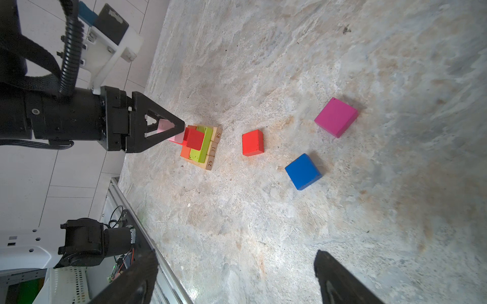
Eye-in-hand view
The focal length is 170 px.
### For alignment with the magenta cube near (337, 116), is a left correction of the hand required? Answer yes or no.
no

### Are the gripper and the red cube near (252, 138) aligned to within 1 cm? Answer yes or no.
no

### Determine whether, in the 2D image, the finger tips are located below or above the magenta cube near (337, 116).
In the 2D image, the finger tips are below the magenta cube near (337, 116).

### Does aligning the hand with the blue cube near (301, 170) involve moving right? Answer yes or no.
yes

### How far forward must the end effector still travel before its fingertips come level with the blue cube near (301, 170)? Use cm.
11.1 cm more.

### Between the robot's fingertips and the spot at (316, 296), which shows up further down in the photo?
The spot at (316, 296) is further down in the photo.

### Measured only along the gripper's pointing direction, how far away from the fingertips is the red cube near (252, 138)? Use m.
It's 0.176 m.

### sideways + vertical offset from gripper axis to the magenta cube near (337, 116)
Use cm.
Move the gripper 11.3 cm to the right and 4.8 cm up.

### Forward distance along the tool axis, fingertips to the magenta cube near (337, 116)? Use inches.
4.8 in.

